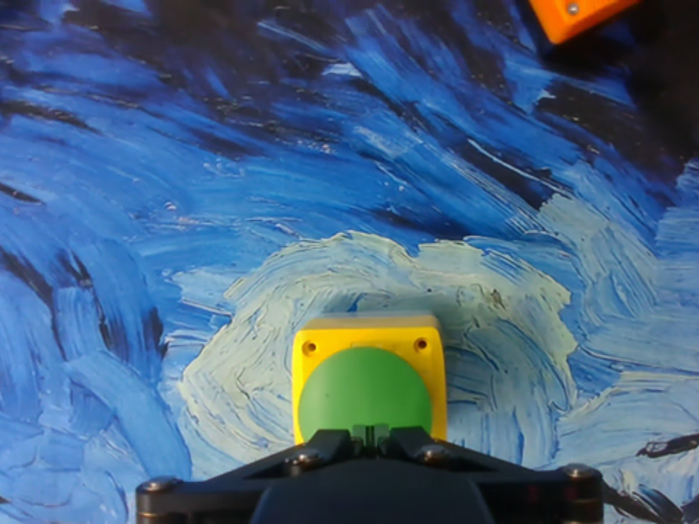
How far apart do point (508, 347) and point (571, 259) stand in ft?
0.193

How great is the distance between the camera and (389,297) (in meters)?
0.366

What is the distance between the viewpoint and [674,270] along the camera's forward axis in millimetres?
348

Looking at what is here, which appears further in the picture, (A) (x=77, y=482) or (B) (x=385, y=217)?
(A) (x=77, y=482)

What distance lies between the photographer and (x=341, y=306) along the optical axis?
0.369 metres

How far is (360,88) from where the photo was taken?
36.2 centimetres

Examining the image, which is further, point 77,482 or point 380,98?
point 77,482

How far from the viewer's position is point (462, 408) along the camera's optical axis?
0.365 m

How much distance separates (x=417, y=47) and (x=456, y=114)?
4.2 cm

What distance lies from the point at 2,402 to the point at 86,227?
0.114 m

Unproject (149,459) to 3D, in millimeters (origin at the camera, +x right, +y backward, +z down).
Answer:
(-114, -385, 113)

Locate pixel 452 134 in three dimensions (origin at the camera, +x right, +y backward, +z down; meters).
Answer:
(0.056, -0.358, -0.070)

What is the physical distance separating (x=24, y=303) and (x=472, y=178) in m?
0.265

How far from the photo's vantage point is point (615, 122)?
1.142 ft

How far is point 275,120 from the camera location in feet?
1.207

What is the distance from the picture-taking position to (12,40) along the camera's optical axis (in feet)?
1.252

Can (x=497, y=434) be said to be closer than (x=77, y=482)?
Yes

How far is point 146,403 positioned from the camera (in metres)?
0.384

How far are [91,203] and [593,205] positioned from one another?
28.0 cm

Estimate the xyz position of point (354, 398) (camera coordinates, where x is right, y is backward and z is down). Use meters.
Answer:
(0.002, -0.284, 0.059)
